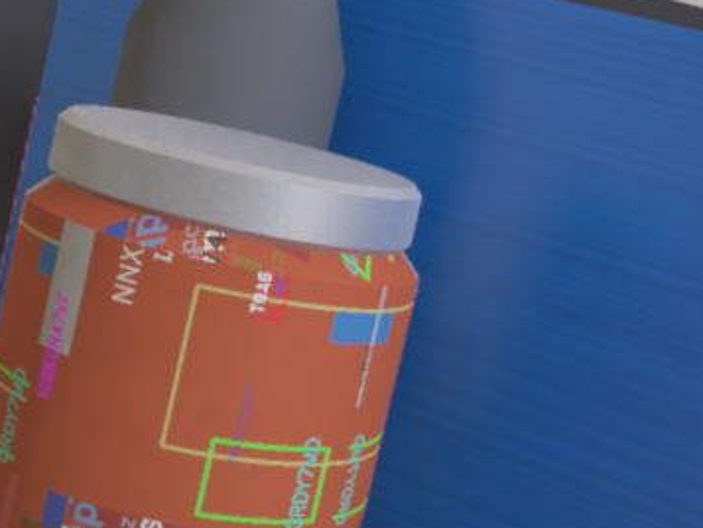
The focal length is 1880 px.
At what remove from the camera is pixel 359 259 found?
15.47 inches

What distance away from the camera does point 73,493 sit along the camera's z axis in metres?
0.385

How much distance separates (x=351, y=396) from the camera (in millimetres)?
396

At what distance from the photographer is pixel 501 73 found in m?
0.497

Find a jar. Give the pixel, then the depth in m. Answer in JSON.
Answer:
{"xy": [178, 426], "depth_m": 0.380}

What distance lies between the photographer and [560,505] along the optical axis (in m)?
0.482

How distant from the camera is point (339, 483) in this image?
40.1 centimetres

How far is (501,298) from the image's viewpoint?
0.495 meters

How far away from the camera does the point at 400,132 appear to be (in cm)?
51.7
